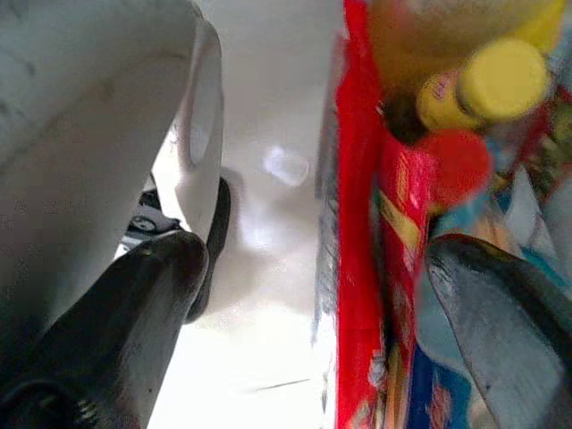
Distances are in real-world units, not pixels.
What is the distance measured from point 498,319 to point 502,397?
16mm

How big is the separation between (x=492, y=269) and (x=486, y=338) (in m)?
0.01

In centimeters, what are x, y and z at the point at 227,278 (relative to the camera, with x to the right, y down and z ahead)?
(-8.6, 10.1, 52.1)

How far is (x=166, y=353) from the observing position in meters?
0.08

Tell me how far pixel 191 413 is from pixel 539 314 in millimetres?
577

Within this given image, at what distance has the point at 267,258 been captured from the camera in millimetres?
524

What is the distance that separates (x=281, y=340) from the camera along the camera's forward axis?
52.6 centimetres

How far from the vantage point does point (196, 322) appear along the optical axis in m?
0.52

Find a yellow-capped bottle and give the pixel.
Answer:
[488, 79]

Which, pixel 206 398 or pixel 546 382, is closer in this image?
pixel 546 382

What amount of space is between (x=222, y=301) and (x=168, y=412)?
0.611 ft

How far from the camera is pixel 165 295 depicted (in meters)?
0.07

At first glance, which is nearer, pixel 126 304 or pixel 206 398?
pixel 126 304

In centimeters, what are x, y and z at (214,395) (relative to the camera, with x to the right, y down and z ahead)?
(-10.8, 27.7, 52.6)

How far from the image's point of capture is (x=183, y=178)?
22.8 cm

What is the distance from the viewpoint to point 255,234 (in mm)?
523

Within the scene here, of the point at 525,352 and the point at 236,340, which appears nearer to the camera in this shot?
the point at 525,352

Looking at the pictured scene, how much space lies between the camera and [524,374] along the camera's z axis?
0.07 m
